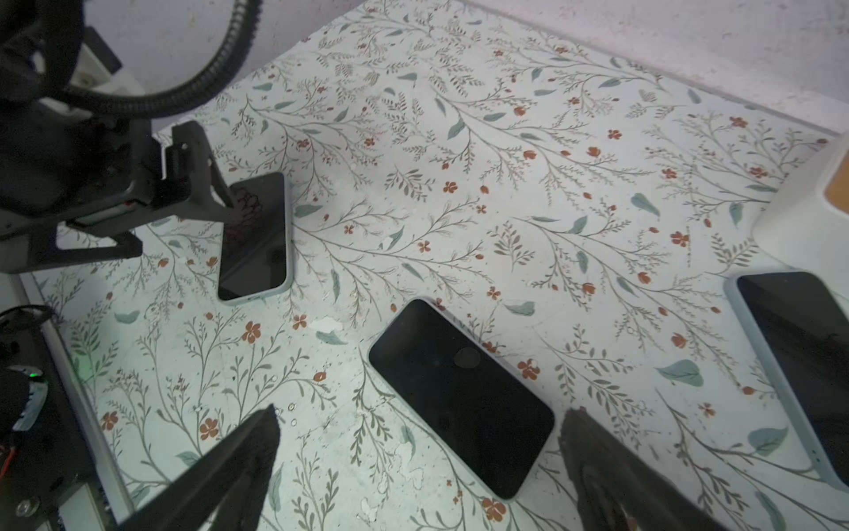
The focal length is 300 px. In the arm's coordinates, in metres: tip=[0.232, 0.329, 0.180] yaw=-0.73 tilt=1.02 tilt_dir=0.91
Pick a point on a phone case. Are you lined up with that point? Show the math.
Phone case: pixel (446, 314)
Spot straight below the gripper: (444, 445)
Offset right in the picture ≈ 0.004 m
Offset up in the picture ≈ 0.099 m
Picture right, in the arm's axes = (cos(yaw), sin(yaw)) = (cos(-0.73), sin(-0.73)) = (0.745, -0.667)
Picture up, in the arm's axes = (-sin(yaw), cos(yaw)) = (0.667, 0.745)
Move = offset right × picture right + offset up × picture up = 0.004 × (0.745, -0.667) + 0.099 × (0.667, 0.745) = (0.069, 0.071) m
New position = tip + move = (0.232, 0.329) + (0.069, 0.071) = (0.301, 0.400) m
Distance to move = √(0.069² + 0.071²) = 0.099 m
Lined up (within 0.02 m)? 0.099 ≥ 0.02, so no
